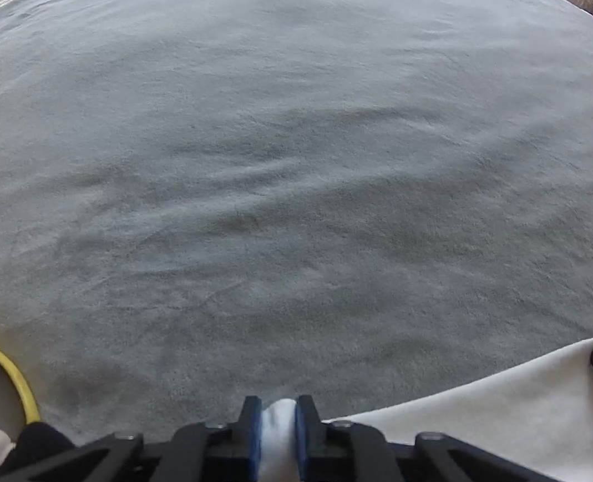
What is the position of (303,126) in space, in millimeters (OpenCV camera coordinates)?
(5, -87, 307)

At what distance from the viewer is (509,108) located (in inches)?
15.06

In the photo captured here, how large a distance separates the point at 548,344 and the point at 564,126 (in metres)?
0.30

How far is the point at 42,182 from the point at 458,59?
437 millimetres

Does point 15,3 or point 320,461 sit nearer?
point 320,461

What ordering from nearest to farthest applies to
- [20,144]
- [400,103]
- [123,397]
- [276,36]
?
[123,397] → [20,144] → [400,103] → [276,36]

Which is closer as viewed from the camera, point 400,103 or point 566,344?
point 566,344

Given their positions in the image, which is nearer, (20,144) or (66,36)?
(20,144)

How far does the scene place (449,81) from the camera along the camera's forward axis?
386mm

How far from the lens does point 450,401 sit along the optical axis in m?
0.18

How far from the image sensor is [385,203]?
10.60 inches

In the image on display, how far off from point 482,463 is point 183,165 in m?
0.25

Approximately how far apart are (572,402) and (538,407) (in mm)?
32

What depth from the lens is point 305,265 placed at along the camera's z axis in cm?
23.4

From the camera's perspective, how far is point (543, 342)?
0.22 metres

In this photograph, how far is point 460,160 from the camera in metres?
0.31

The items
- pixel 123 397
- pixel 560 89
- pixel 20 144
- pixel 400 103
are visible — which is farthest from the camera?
pixel 560 89

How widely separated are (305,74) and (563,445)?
0.34 meters

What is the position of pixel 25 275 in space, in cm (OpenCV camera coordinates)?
(-16.1, 1.5, 21.0)

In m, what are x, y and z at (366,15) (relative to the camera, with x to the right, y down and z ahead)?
(0.089, -0.288, 0.466)

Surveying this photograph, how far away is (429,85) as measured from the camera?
37.3 cm

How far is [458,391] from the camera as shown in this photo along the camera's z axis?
0.18 metres

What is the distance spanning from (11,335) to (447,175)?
310 millimetres
